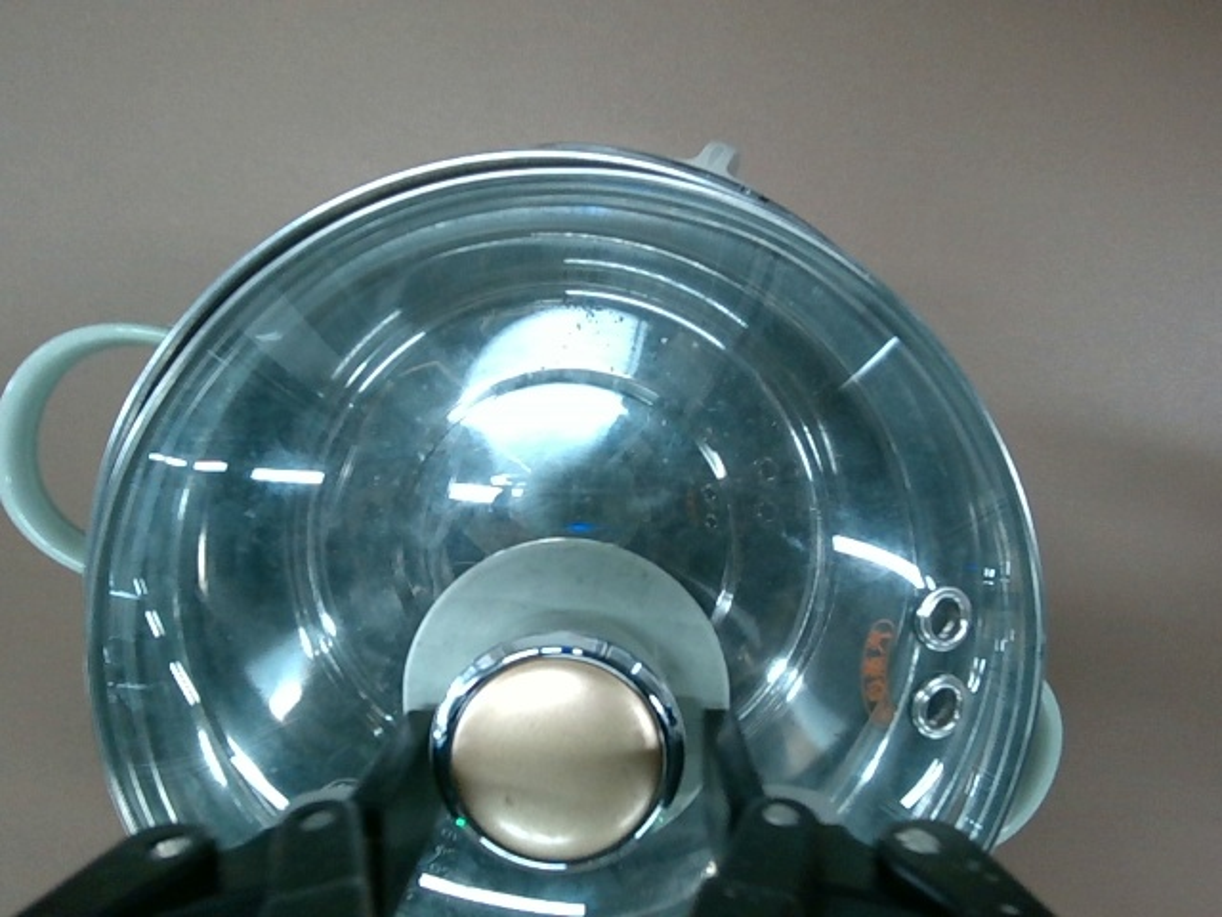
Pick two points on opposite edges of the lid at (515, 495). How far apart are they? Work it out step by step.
Actual span ≈ 23.5 cm
Edge pixels: (100, 495), (1022, 497)
Span in pixels = √((1022 − 100)² + (497 − 495)²) = 922 px
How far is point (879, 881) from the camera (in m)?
0.104
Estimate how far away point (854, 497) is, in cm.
20.6
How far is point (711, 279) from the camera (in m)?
0.196
